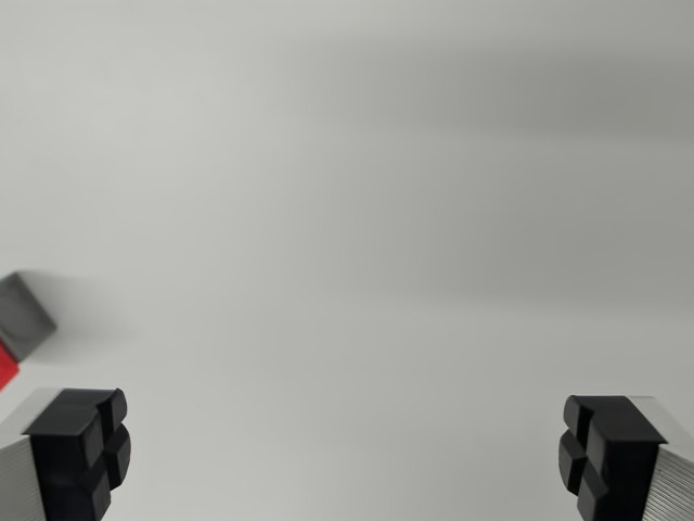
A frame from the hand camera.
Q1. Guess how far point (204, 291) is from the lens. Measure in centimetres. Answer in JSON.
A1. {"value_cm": 42.3}

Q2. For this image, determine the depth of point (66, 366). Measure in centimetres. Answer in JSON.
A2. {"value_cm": 44.3}

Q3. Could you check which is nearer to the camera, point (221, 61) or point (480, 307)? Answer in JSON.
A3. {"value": "point (221, 61)"}

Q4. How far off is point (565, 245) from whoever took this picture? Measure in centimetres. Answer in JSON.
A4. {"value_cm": 41.3}

